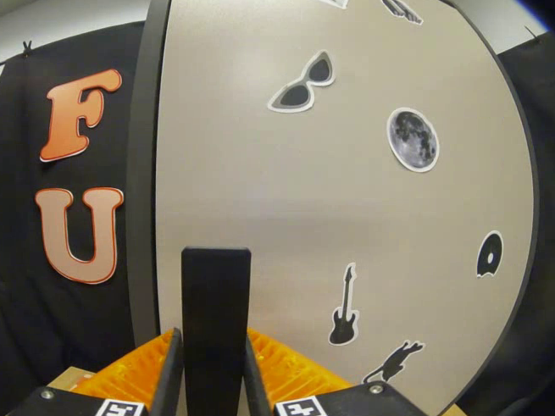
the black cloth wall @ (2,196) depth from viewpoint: 0.53 m
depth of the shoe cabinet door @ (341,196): 0.16 m
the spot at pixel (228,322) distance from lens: 0.11 m
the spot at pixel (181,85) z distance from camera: 0.15 m
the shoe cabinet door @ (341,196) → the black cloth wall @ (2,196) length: 0.94 m
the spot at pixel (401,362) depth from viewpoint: 0.17 m
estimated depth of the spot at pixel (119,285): 0.59 m
